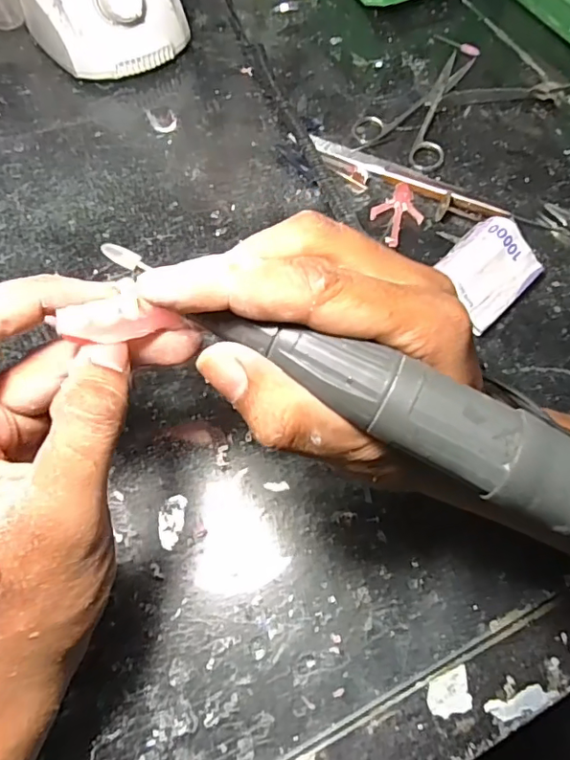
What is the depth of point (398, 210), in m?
0.362
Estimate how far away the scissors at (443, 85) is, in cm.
42.8
